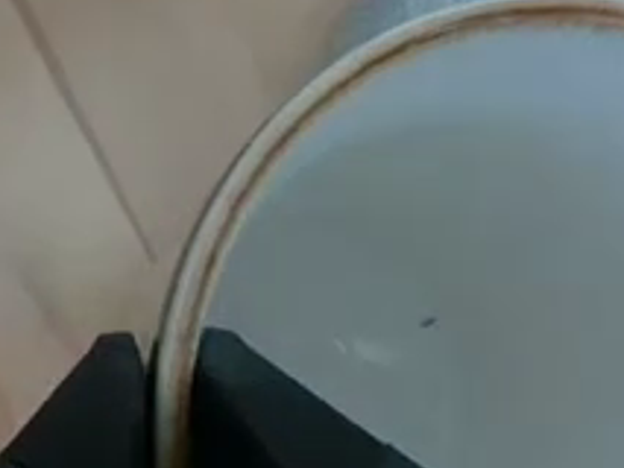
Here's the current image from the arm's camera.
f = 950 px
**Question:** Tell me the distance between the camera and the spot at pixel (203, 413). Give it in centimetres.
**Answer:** 9.1

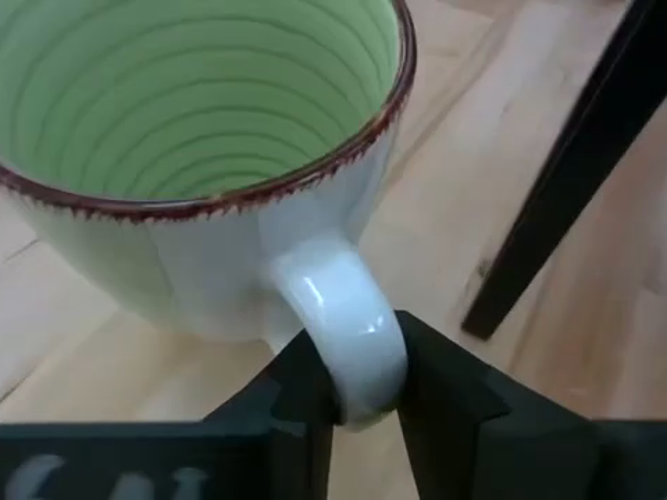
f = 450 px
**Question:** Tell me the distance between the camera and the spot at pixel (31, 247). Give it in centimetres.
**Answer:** 17.7

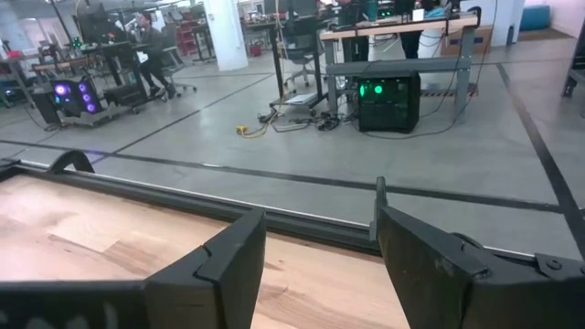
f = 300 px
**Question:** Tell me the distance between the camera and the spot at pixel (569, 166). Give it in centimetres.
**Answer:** 183.5

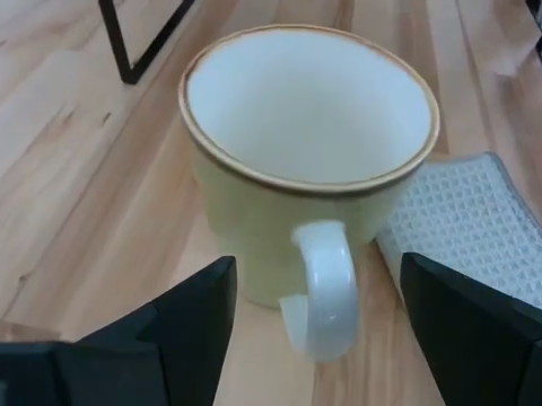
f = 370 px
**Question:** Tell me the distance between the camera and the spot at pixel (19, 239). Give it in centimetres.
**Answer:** 21.9

